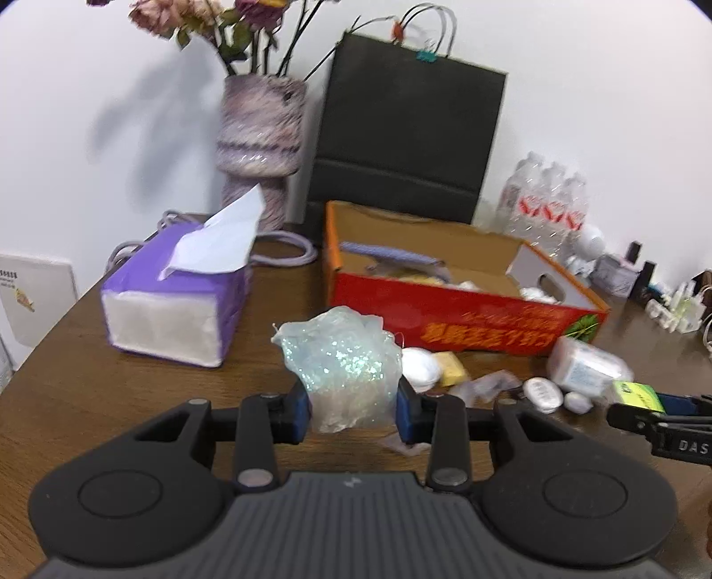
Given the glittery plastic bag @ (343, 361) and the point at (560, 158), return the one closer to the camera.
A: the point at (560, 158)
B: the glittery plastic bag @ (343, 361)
B: the glittery plastic bag @ (343, 361)
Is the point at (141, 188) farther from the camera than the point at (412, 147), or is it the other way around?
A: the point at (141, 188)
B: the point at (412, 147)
A: the point at (141, 188)
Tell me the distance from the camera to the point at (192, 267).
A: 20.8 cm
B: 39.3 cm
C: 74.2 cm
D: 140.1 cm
A: 20.8 cm
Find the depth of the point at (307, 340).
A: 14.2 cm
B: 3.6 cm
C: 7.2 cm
A: 14.2 cm
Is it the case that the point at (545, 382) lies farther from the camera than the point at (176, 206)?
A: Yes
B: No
B: No
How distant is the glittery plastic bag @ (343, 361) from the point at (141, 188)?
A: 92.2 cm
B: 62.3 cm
B: 62.3 cm
